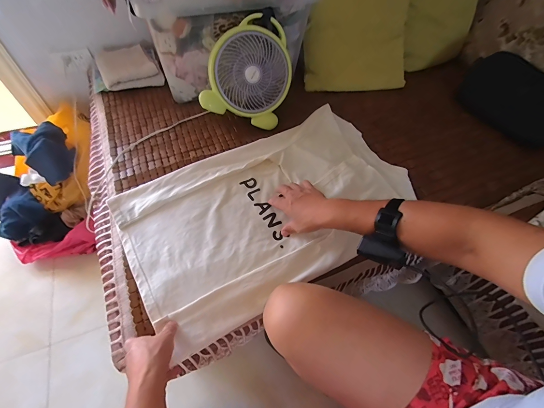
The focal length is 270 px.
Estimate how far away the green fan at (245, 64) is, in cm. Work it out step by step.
Opposite edges: (256, 12), (223, 114)
Actual size ≈ 27.9 cm
Size in pixels = √((256 − 223)² + (114 − 12)²) = 107 px
Distance = focal length × actual size / size in pixels = 270 × 27.9 / 107 = 70.4 cm
